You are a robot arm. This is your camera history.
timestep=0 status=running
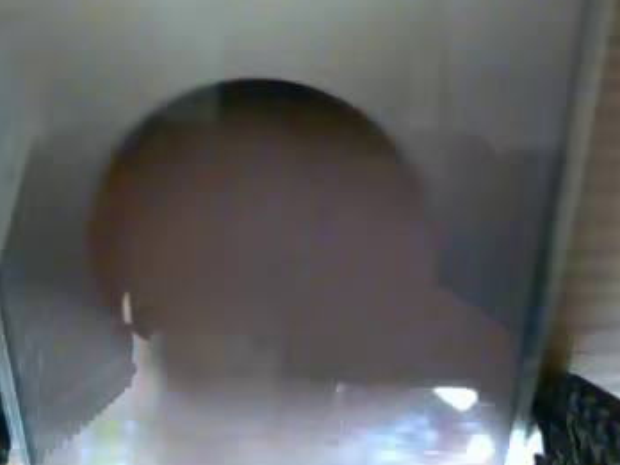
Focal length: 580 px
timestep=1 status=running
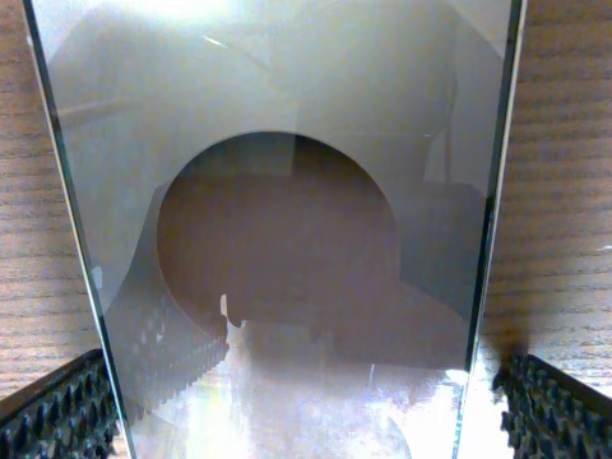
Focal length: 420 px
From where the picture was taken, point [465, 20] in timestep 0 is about 73 millimeters away.
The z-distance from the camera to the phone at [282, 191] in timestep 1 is 81 millimeters.
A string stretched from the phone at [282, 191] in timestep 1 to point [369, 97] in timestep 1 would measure 24 millimeters.
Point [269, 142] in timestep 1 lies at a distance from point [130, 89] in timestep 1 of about 27 millimeters.
